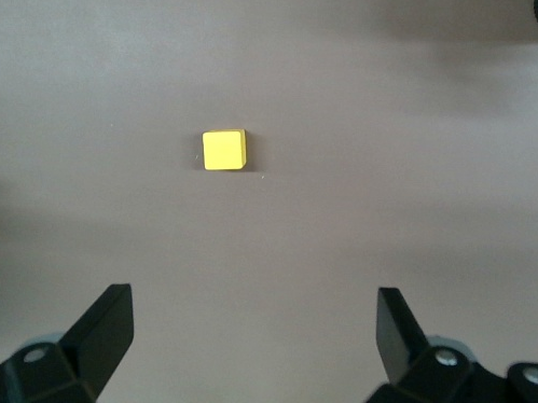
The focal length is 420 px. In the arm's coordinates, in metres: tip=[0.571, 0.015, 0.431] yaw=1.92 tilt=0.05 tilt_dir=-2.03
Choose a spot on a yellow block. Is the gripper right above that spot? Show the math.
Yellow block: pixel (224, 144)
Going straight down, the gripper lands at: (287, 164)
Gap right in the image ≈ -0.080 m
Gap up in the image ≈ 0.032 m
Image right, in the arm's axes = (cos(yaw), sin(yaw)) = (cos(1.92), sin(1.92)) = (-0.342, 0.940)
Image up, in the arm's axes = (-sin(yaw), cos(yaw)) = (-0.940, -0.342)
Move = gap right × image right + gap up × image up = -0.080 × (-0.342, 0.940) + 0.032 × (-0.940, -0.342) = (-0.003, -0.086) m
New position = tip + move = (0.571, 0.015) + (-0.003, -0.086) = (0.568, -0.071) m
Distance to move = √((-0.003)² + (-0.086)²) = 0.086 m
Lined up (within 0.02 m)? 0.086 ≥ 0.02, so no
